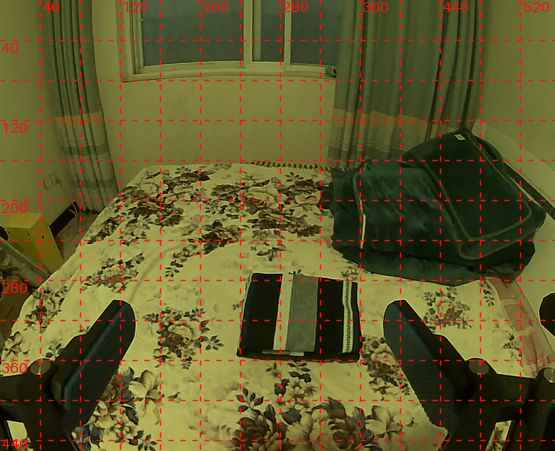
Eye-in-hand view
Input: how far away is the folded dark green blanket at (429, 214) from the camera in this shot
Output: Roughly 983 mm from the viewpoint.
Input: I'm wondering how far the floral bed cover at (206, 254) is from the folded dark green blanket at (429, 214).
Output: They're about 800 mm apart.
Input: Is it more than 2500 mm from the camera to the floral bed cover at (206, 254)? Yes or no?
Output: no
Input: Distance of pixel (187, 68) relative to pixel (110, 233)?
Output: 1158 mm
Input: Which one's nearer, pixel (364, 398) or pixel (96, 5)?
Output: Pixel (364, 398) is nearer.
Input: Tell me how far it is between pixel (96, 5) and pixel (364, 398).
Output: I get 2316 mm.
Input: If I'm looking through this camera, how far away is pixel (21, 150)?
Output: It's roughly 1330 mm from the lens.
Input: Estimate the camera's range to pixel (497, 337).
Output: Its depth is about 753 mm.
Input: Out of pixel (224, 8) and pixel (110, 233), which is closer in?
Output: It's pixel (110, 233).
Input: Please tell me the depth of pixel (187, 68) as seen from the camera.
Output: 1631 mm or so.
